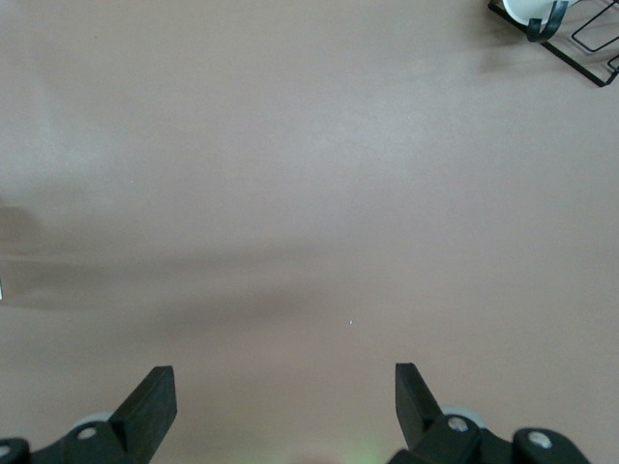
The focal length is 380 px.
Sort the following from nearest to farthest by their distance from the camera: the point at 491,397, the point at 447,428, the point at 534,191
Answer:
the point at 447,428, the point at 534,191, the point at 491,397

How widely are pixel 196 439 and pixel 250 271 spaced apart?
0.337m

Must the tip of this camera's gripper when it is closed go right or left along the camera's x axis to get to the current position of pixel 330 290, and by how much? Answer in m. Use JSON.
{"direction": "right", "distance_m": 0.042}

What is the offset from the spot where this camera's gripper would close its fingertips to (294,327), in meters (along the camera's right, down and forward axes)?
(-0.019, 0.103, 0.485)

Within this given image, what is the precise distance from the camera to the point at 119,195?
2.039ft

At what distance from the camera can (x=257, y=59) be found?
58.8 cm

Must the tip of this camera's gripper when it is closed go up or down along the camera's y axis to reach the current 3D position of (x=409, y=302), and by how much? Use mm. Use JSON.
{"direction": "down", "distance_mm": 57}

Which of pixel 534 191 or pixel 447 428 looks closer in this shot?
pixel 447 428

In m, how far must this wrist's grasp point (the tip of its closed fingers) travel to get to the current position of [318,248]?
0.466

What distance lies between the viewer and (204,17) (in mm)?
580

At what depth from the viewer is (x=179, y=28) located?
1.912 ft

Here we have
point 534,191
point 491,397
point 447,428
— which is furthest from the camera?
point 491,397

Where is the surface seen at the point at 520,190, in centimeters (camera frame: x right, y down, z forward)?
(34.2, -7.0, 60.8)

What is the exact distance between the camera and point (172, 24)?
1.910ft

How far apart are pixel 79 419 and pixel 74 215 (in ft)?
1.232

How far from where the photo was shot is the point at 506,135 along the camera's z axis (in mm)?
596

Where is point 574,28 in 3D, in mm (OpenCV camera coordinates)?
(401, -313, 566)

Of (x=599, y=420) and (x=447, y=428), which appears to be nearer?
(x=447, y=428)

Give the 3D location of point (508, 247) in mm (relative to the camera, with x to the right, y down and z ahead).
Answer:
(328, 24, 622)

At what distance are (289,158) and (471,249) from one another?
0.338 m

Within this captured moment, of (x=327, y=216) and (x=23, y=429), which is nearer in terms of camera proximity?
(x=327, y=216)

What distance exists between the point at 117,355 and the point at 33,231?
257mm

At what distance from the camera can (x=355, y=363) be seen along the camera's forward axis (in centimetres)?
65.6

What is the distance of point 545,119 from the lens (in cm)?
59.1

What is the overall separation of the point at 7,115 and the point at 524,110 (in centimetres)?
83.5

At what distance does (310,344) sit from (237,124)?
0.392 metres

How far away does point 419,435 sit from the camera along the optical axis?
0.117 metres
